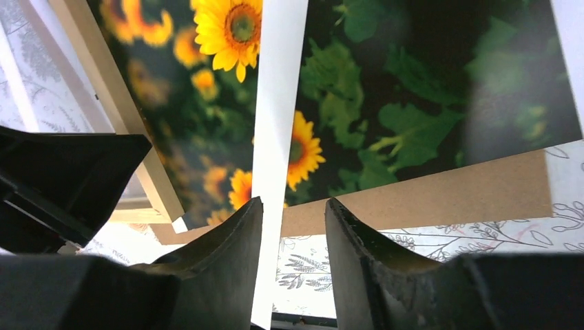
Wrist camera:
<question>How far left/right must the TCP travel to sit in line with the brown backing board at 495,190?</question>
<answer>right 100 mm</answer>
